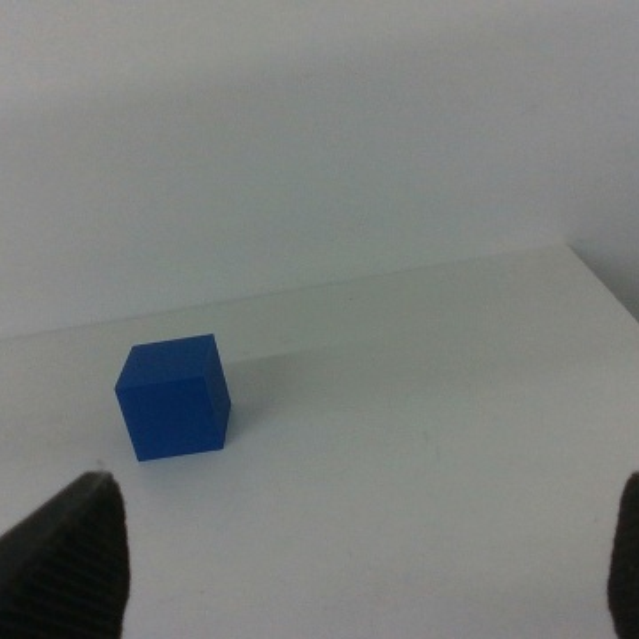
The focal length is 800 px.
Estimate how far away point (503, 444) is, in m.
0.439
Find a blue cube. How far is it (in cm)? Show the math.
Location: (171, 389)
Endpoints: (164, 341), (181, 453)
Size in pixels = √((181 - 164)² + (453 - 341)²) = 113 px
Actual size ≈ 6.7 cm
Distance = focal length · actual size / size in pixels = 800 · 6.7 / 113 = 47.4 cm
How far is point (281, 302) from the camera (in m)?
0.642
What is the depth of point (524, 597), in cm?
34.5
